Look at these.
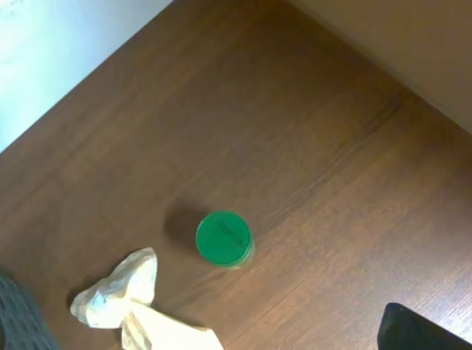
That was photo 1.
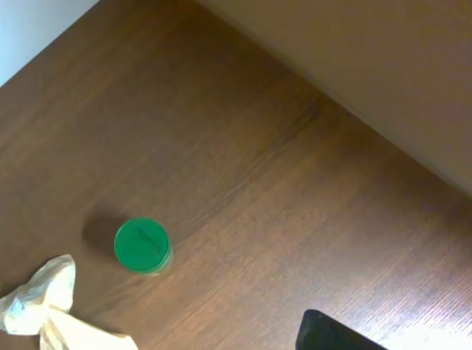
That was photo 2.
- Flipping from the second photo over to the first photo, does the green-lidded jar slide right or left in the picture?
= right
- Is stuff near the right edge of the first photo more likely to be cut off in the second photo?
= no
